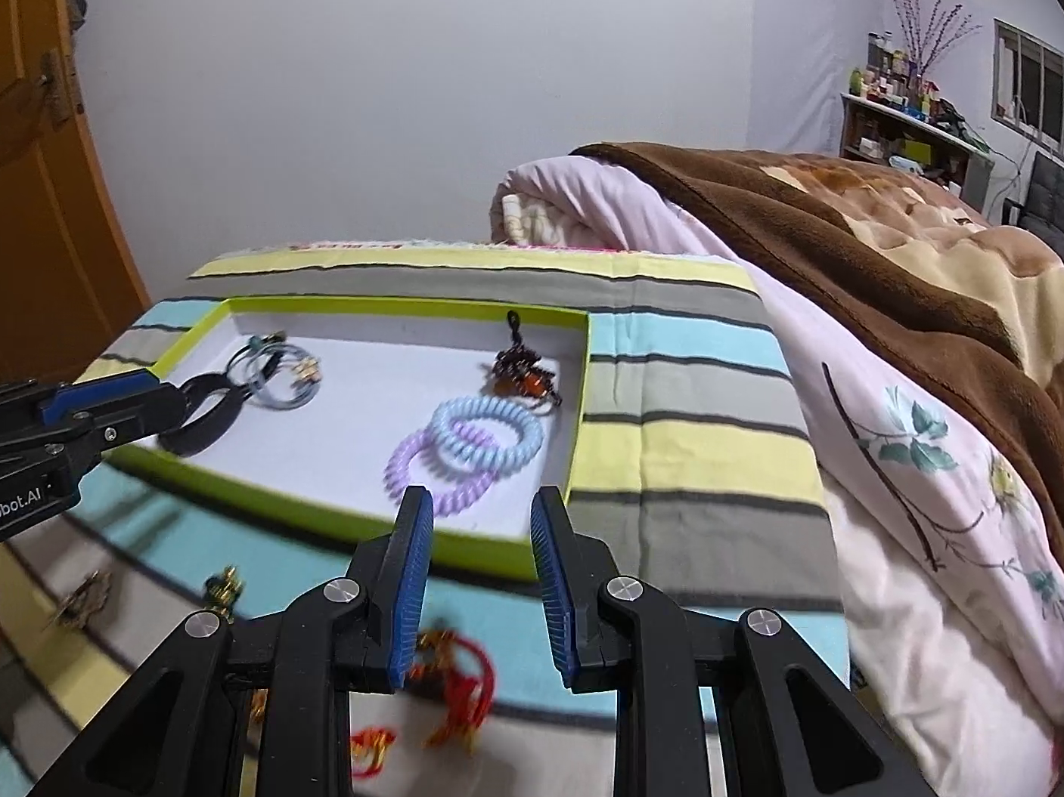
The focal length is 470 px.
The brown blanket seen at (x=811, y=257) has a depth from the camera of 43.5 cm.
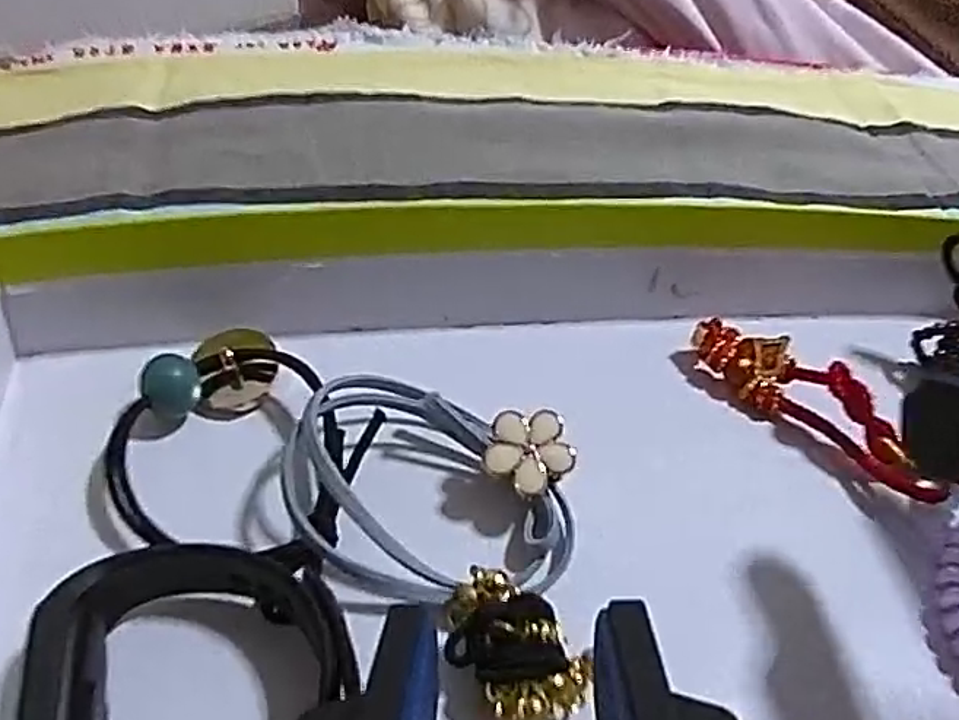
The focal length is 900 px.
The black-and-gold charm has a depth from the camera of 14.2 cm.
